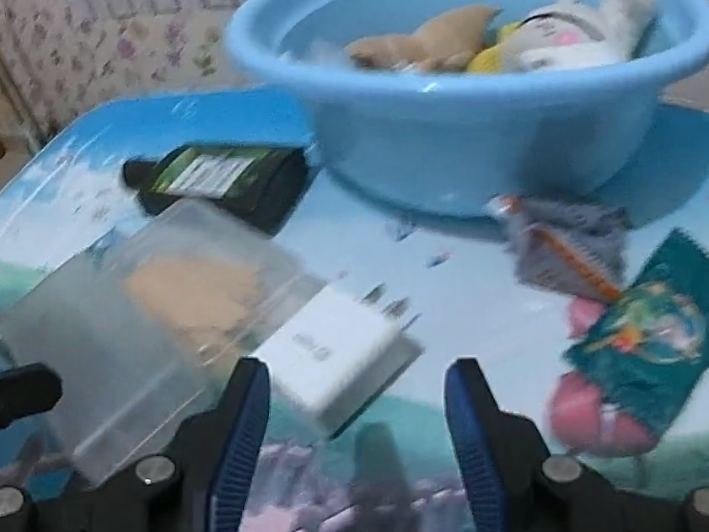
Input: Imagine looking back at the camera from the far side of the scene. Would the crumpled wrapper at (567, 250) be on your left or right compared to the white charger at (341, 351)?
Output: Left
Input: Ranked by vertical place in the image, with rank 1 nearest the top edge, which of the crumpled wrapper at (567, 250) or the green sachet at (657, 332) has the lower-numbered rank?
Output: The crumpled wrapper
